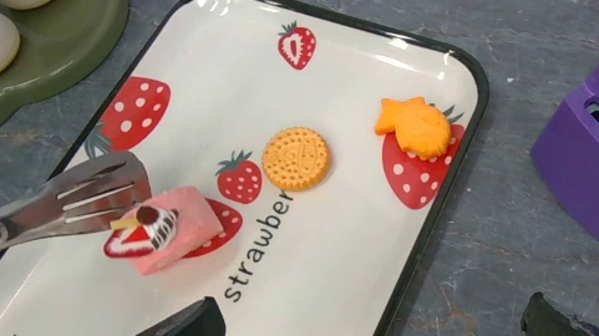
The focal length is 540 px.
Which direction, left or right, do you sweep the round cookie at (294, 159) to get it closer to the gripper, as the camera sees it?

Right.

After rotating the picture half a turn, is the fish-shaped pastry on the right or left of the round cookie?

Left.

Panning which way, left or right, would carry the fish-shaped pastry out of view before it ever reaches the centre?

Left.

